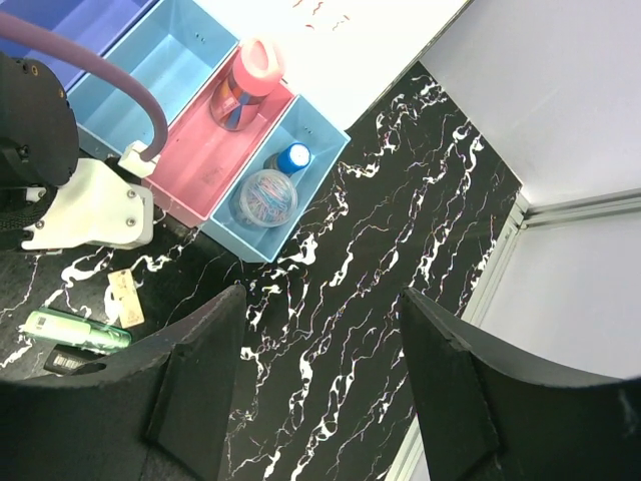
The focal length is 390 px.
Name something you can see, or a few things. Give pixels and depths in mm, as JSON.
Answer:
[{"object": "blue-capped bottle", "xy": [292, 156], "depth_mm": 404}, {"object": "pink bin", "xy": [191, 165], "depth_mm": 422}, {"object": "pink highlighter", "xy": [251, 75], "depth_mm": 338}]

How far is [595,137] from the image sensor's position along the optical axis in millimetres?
546

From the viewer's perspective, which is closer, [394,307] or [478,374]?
[478,374]

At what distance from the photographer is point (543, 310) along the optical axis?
58.8cm

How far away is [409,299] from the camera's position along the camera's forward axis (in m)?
0.132

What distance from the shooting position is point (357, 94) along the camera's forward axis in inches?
18.23

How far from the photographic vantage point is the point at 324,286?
48.7 cm

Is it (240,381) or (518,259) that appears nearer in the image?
(240,381)

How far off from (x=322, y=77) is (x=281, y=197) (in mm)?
159

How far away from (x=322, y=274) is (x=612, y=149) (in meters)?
0.447

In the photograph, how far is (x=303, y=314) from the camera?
1.545 ft

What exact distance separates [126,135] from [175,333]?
14.30 inches

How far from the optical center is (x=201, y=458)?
3.89 inches

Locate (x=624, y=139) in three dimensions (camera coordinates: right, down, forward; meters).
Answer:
(0.406, -0.142, 0.525)

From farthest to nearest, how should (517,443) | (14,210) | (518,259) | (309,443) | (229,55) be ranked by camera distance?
(518,259), (309,443), (229,55), (14,210), (517,443)

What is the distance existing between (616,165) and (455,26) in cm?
30.7

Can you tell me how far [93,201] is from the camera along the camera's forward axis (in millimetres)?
220

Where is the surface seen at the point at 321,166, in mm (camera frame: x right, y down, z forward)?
(-4, -88, 446)
